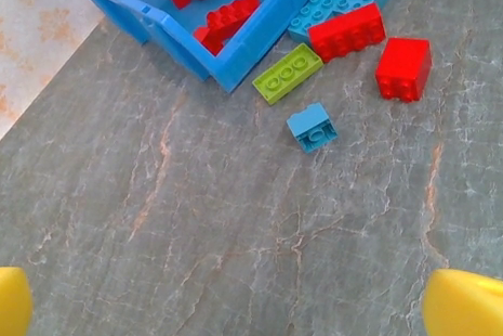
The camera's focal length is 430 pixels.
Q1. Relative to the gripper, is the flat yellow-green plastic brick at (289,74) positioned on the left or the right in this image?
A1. Right

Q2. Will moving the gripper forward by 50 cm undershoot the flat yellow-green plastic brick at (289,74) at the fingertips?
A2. No

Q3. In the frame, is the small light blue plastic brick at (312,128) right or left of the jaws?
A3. Right

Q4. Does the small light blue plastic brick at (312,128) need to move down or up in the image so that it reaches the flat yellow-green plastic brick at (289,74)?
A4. Up

